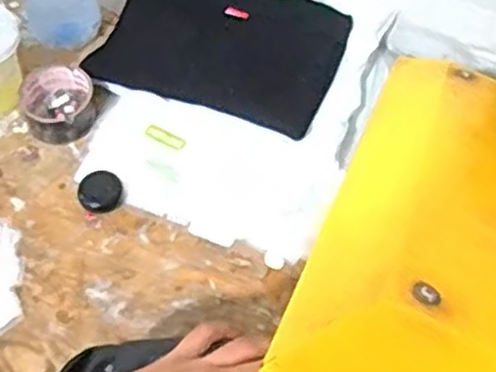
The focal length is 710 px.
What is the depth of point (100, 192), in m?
0.77
